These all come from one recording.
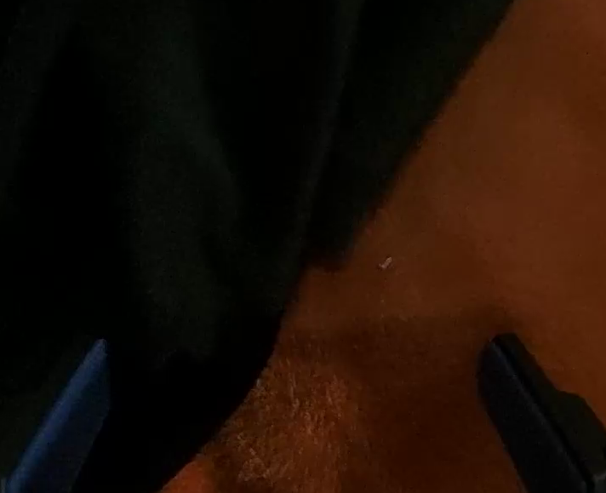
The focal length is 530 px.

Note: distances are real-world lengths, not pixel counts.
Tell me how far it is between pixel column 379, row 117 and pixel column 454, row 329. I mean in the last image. 1.9 in.
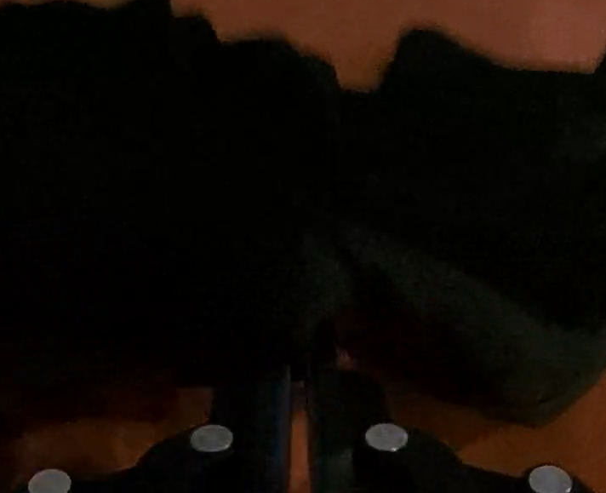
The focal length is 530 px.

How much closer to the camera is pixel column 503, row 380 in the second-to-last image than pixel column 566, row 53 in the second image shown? 9.3 in.
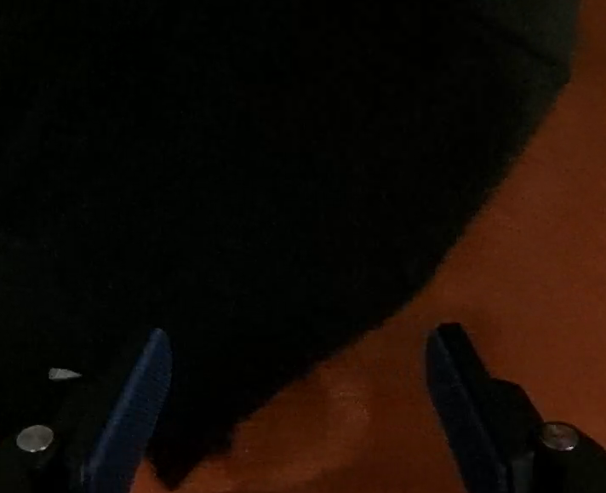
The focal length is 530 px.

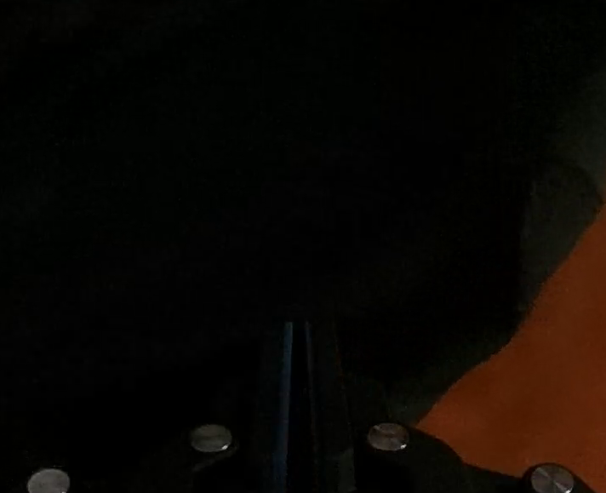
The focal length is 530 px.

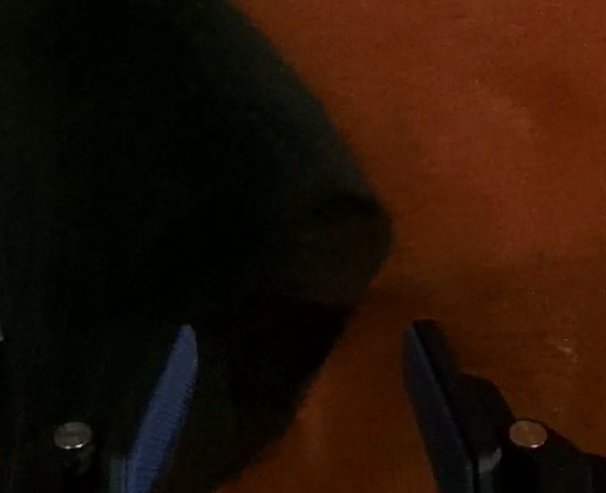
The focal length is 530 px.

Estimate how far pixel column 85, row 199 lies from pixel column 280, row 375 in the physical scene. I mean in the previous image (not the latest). 6.7 in.
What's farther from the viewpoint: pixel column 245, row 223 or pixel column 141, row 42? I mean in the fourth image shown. Pixel column 141, row 42.
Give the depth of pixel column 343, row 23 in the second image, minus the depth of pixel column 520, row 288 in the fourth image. 7.3 in.
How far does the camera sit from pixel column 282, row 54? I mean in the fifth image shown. 6.4 in.
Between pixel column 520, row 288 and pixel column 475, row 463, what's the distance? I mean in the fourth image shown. 2.4 in.
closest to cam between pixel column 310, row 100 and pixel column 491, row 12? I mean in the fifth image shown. Pixel column 491, row 12.
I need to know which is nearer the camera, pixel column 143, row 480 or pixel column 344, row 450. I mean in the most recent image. Pixel column 143, row 480.
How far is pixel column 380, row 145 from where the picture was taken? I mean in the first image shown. 4.3 in.
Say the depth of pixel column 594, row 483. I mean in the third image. 2.5 in.
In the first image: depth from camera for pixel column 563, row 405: 3.1 in.
